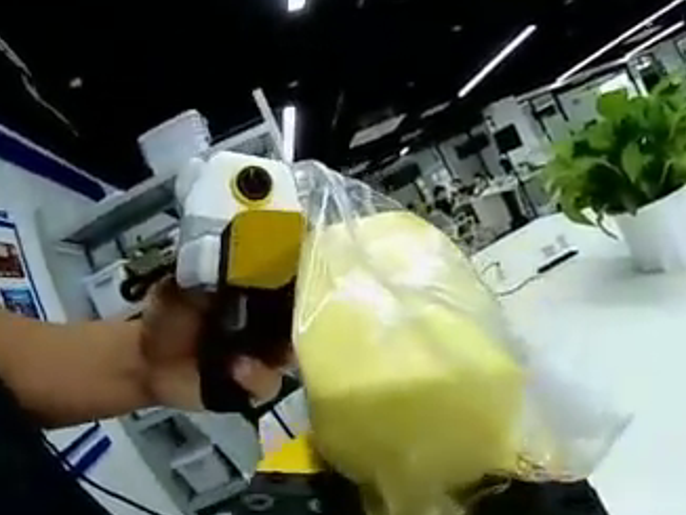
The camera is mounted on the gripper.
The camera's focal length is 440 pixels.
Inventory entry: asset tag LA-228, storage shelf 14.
<question>What's the depth of the potted plant at [644, 175] in this frame? A rough figure will do. Say it as you would aloud.</question>
<answer>Fifty-seven centimetres.</answer>
<question>So is the surface at [251, 282] further from the camera than 8.7 centimetres, would you say? Answer yes or no.</question>
<answer>Yes.</answer>
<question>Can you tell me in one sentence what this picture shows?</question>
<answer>A person's hand grips a white and yellow device beside a yellow object in a clear plastic bag, in an office with a potted plant on a white table.</answer>
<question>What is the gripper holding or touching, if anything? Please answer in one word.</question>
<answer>Unclear</answer>
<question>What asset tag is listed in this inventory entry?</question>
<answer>LA-228</answer>
